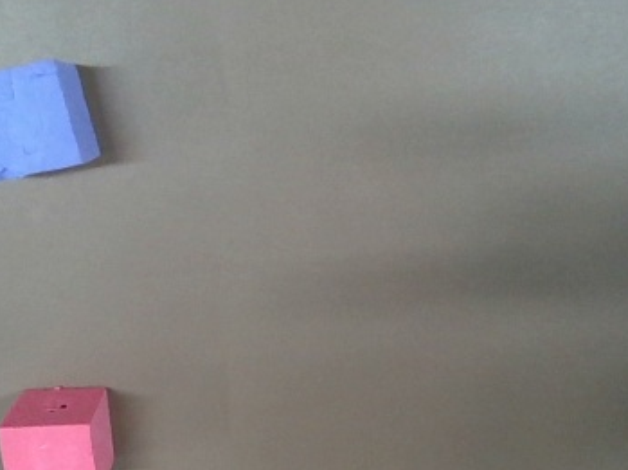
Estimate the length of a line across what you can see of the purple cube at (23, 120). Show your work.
Physical size ~ 5.8 cm
Edge pixels: (11, 69), (37, 172)
Size in the image = sqrt((37 - 11)**2 + (172 - 69)**2) = 106 px
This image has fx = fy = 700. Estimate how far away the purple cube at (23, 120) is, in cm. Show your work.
Distance = focal length * physical size / size in the image = 700 * 5.8 / 106 = 38.3 cm
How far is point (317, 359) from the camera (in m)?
0.512
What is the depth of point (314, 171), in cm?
47.1
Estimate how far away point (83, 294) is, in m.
0.487
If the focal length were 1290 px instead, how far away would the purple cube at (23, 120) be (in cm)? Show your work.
Distance = focal length * physical size / size in the image = 1290 * 5.8 / 106 = 70.6 cm
